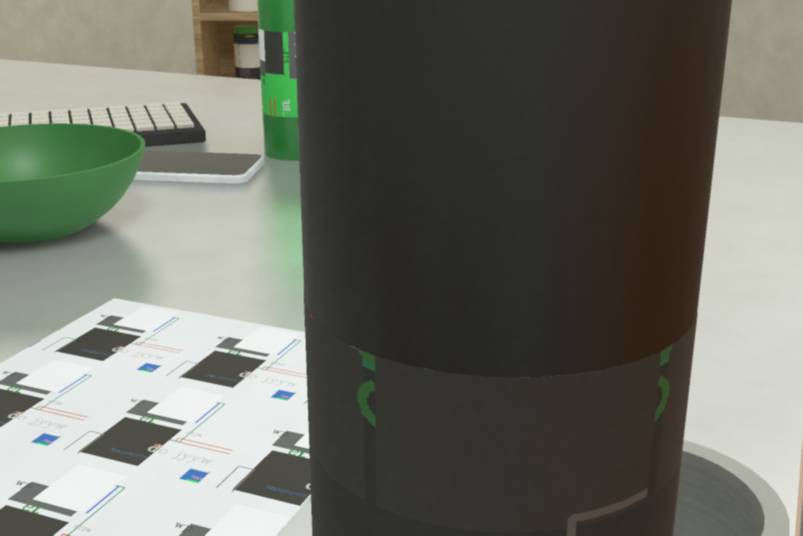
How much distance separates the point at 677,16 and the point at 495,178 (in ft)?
0.138

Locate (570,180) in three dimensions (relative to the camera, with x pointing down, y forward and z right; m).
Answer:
(-0.015, 0.181, 0.030)

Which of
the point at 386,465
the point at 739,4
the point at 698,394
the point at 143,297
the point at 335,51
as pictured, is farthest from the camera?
the point at 739,4

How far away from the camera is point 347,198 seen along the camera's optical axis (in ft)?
0.644

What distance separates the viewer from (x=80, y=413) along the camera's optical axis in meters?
0.499

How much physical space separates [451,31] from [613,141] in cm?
3.5

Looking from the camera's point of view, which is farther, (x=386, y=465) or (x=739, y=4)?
(x=739, y=4)

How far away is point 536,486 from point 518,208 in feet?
0.188

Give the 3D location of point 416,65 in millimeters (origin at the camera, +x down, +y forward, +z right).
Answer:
(-35, 178, 3)

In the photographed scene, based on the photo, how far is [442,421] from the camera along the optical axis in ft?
0.656

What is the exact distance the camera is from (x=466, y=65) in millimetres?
175

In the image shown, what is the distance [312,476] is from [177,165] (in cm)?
69.0

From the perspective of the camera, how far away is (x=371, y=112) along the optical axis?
0.186 meters

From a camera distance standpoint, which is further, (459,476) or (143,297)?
(143,297)

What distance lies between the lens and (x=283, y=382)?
53.0 centimetres

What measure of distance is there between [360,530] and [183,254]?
512 millimetres

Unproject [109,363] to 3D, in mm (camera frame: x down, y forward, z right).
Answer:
(51, 549, -155)

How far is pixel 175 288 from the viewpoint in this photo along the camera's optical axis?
650mm

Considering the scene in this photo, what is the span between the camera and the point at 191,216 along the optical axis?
2.582ft

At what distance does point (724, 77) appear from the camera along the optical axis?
10.486 ft

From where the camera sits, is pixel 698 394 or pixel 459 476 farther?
pixel 698 394

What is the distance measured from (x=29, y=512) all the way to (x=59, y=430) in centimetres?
6.6

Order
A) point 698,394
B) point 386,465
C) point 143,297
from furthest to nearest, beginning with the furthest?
point 143,297 > point 698,394 > point 386,465
